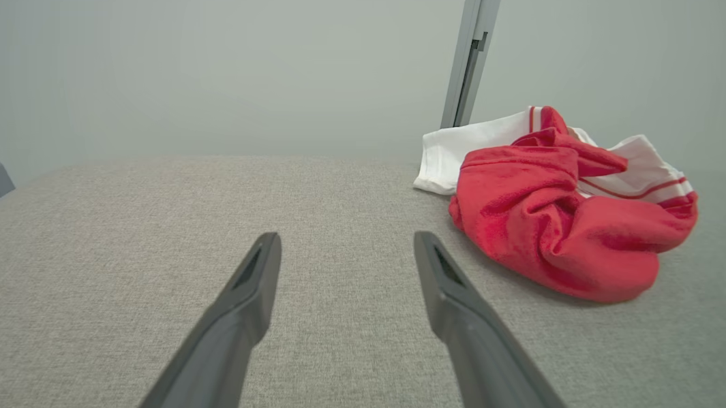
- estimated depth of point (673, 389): 18 cm
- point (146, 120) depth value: 66 cm
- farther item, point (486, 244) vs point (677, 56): point (677, 56)
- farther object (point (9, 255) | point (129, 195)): point (129, 195)
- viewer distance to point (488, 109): 75 cm
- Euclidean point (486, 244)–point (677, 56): 83 cm
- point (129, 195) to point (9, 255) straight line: 10 cm
